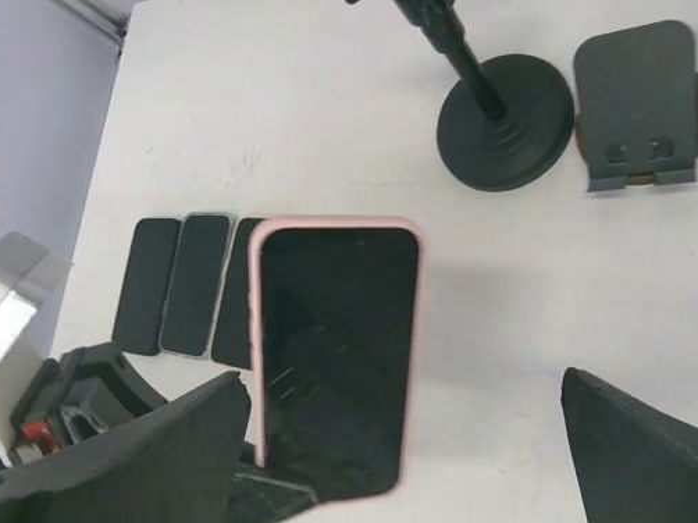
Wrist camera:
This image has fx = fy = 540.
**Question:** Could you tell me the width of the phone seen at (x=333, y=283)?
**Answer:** 7.4 cm.

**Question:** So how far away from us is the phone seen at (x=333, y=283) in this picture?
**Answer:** 23.4 cm.

